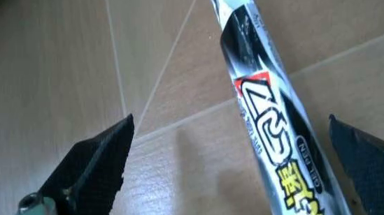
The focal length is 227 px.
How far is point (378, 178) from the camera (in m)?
0.08
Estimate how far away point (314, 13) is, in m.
0.18
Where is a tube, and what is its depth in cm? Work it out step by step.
Position in the image: (282, 152)
Edge pixels: (252, 144), (308, 119)
Apparent size = sqrt((308 - 252)^2 + (144 - 119)^2) = 61 px
Physical size: about 3.5 cm
Depth = focal length * physical size / apparent size = 227 * 3.5 / 61 = 13.0 cm
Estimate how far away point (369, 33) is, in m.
0.17
